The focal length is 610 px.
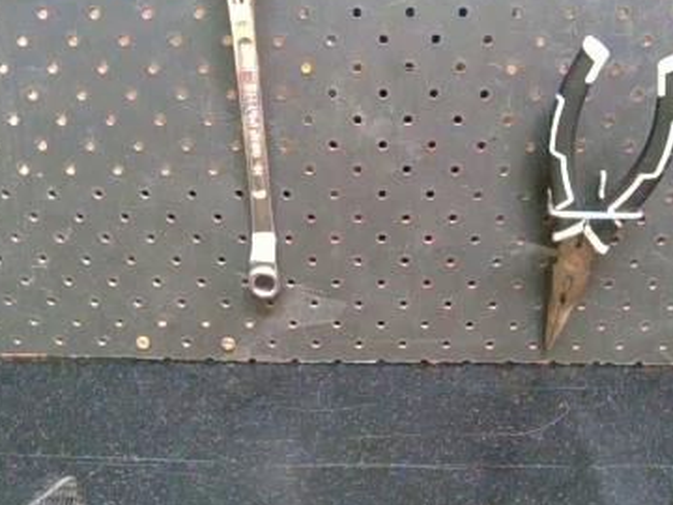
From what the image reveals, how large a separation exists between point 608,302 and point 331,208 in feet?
0.551

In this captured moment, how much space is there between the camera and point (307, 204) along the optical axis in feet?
1.092

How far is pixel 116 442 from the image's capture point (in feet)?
1.021

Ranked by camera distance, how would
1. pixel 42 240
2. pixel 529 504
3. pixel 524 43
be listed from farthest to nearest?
pixel 42 240 > pixel 524 43 > pixel 529 504

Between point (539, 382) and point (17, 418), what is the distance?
29.1 cm

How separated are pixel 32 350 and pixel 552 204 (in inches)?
12.37

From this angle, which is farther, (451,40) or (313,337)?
(313,337)

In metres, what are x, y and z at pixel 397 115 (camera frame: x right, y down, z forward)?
(0.032, -0.070, 0.315)

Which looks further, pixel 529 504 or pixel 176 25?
pixel 176 25

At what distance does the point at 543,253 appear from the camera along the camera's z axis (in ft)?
1.096

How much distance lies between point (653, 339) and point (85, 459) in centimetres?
32.0

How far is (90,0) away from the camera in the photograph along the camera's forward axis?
0.305 metres

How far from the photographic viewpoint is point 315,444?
12.08 inches

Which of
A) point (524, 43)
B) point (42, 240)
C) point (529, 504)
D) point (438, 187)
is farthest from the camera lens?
point (42, 240)

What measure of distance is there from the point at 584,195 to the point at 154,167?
0.758 ft

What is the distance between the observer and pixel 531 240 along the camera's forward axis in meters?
0.332

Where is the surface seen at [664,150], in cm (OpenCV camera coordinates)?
(14.7, -4.6, 26.7)

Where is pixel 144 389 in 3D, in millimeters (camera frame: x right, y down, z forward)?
(-109, 79, 347)

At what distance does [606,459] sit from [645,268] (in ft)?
0.363

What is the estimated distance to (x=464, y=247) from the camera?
0.336 metres

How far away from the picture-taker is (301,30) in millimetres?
304

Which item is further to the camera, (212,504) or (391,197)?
(391,197)

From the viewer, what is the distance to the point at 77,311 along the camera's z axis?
1.191 ft
